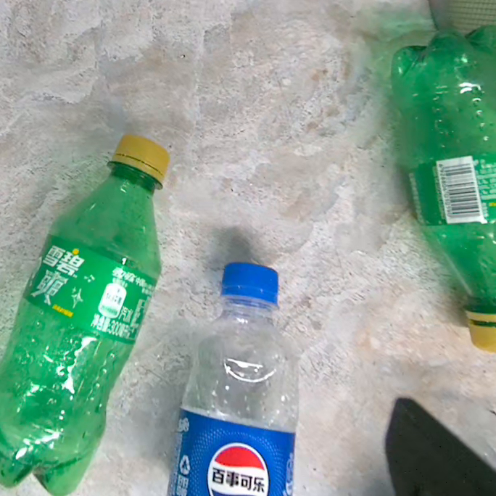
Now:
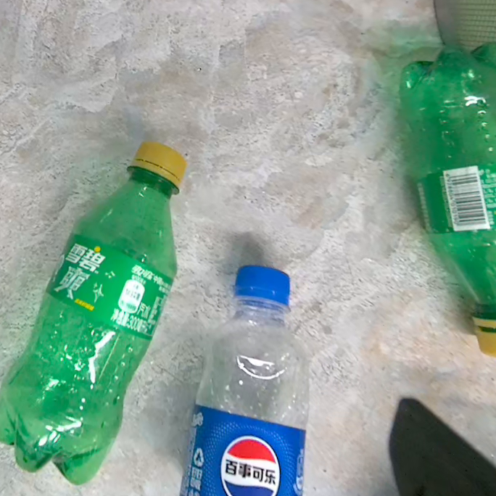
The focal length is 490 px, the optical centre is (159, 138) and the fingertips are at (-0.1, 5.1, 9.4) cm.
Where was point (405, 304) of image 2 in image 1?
[396, 297]
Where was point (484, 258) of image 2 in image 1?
[477, 250]
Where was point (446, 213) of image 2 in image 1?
[439, 205]
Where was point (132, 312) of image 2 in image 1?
[113, 317]
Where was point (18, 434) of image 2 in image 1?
out of view
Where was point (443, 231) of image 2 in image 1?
[436, 223]
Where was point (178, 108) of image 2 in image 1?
[160, 97]
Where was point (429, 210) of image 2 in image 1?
[421, 201]
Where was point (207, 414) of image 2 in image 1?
[193, 420]
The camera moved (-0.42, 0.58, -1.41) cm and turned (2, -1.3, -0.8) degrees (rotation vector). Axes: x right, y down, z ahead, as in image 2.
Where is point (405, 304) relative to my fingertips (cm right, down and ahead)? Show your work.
In image 1: (396, 297)
Lens distortion: small
With the camera's turn undone = (396, 297) rotated by (-2, 1.3, 0.8) degrees = (410, 322)
Disparity in y = 322 - 304 = 18 px
Pixels from centre = 322 - 138 = 184 px
Depth = (focal length * move down - pixels from centre * move ahead) / disparity = (490 * 0.58 - 184 * (-1.41)) / 18 = (284.2 - (-259.44)) / 18 = 543.64 / 18 = 30.2 cm
Right of the camera ~ 15.2 cm
Down from the camera ~ 9.5 cm
Offset = (right, down, depth) - fingertips = (15.2, 9.5, 30.2) - (-0.1, 5.1, 9.4) = (15.3, 4.4, 20.8) cm
Is that point where the fingertips would close? no
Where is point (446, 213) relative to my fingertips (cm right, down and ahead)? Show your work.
In image 1: (439, 205)
Lens distortion: small
With the camera's turn undone = (439, 205) rotated by (-2, 1.3, 0.8) degrees = (454, 228)
Disparity in y = 228 - 213 = 15 px
Pixels from centre = 228 - 138 = 90 px
Depth = (focal length * move down - pixels from centre * move ahead) / disparity = (490 * 0.58 - 90 * (-1.41)) / 15 = (284.2 - (-126.9)) / 15 = 411.1 / 15 = 27.4 cm
Right of the camera ~ 16.1 cm
Down from the camera ~ 3.9 cm
Offset = (right, down, depth) - fingertips = (16.1, 3.9, 27.4) - (-0.1, 5.1, 9.4) = (16.2, -1.2, 18.0) cm
Is that point where the fingertips would close? no
